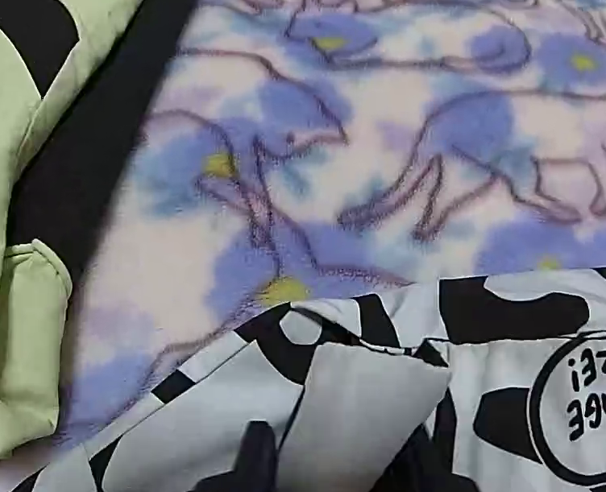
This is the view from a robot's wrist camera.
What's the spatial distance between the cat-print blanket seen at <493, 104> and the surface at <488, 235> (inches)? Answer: 2.4 inches
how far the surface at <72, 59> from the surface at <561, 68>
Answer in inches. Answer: 7.6 inches
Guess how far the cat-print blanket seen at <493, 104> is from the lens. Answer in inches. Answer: 7.0 inches
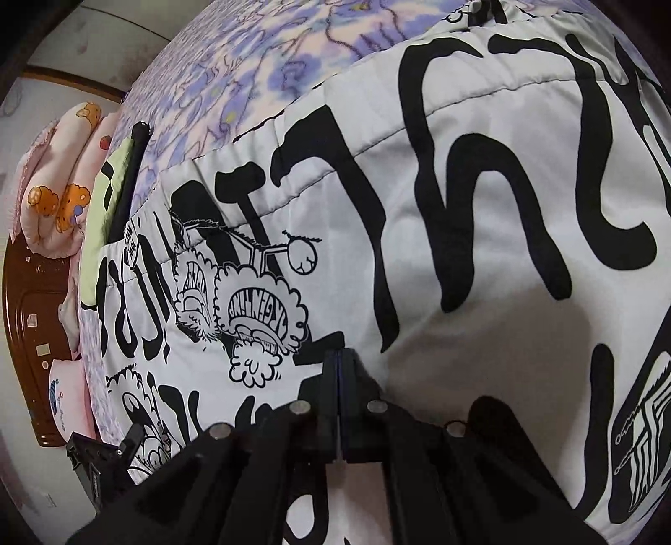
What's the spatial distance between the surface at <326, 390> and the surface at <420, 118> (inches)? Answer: 4.3 inches
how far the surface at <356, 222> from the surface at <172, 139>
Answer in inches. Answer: 11.4 inches
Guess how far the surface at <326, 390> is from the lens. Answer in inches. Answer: 3.3 inches
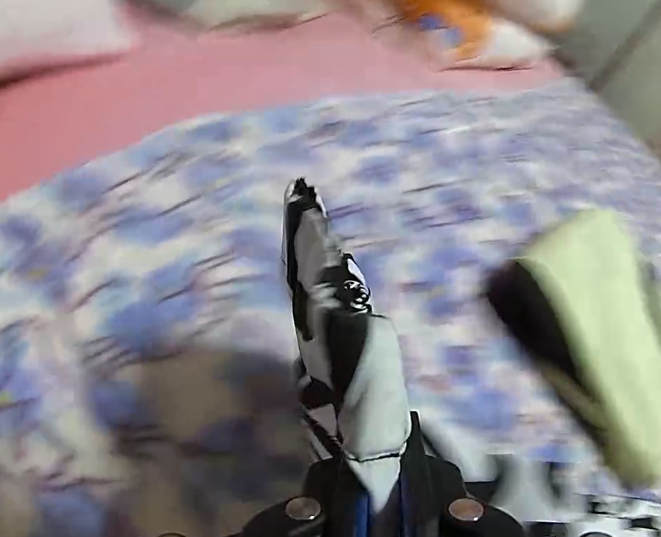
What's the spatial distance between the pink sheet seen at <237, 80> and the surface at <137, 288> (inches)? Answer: 11.3 inches
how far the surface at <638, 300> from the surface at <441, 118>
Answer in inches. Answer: 13.6 inches
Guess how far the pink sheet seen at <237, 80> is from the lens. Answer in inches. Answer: 17.8 inches
